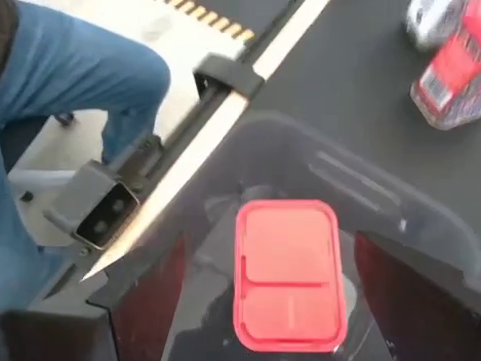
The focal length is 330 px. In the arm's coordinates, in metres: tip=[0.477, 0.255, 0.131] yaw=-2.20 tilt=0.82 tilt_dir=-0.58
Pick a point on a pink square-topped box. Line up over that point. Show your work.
Pink square-topped box: pixel (289, 276)
Spot straight below the gripper: (267, 269)
Error right in the picture ~ 0.010 m
Error up in the picture ~ -0.003 m
Picture right, in the arm's axes = (cos(yaw), sin(yaw)) = (cos(-2.20), sin(-2.20)) = (-0.589, -0.808)
Picture up, in the arm's axes = (-sin(yaw), cos(yaw)) = (0.808, -0.589)
Move = error right * picture right + error up * picture up = 0.010 * (-0.589, -0.808) + (-0.003) * (0.808, -0.589) = (-0.008, -0.006) m
Goal = tip + move = (0.477, 0.255) + (-0.008, -0.006) = (0.469, 0.249) m
Distance to move = sqrt((-0.008)**2 + (-0.006)**2) = 0.010 m
Lined up already (within 0.02 m)? 0.010 < 0.02, so yes
